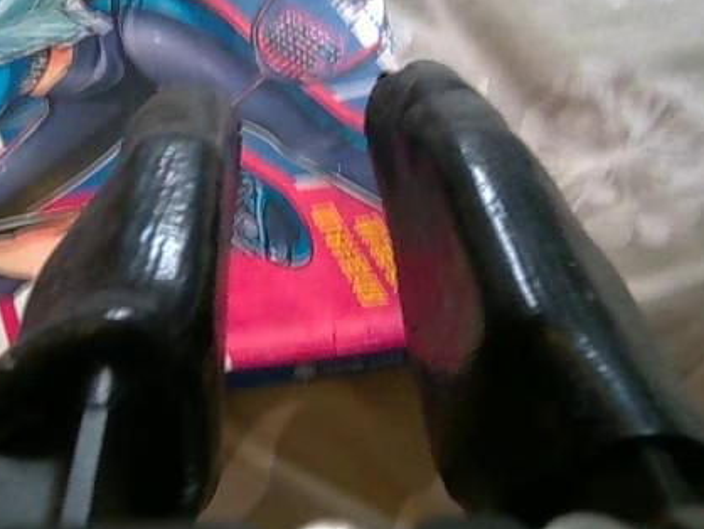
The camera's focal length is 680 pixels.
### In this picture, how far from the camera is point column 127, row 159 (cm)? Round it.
Around 8 centimeters

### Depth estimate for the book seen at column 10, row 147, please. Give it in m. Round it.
Around 0.17 meters

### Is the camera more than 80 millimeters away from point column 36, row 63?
Yes

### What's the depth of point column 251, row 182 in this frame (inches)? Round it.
Around 7 inches

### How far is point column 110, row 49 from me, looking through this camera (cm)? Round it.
Around 19 centimeters

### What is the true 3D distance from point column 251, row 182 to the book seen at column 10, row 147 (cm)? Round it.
Around 7 centimeters

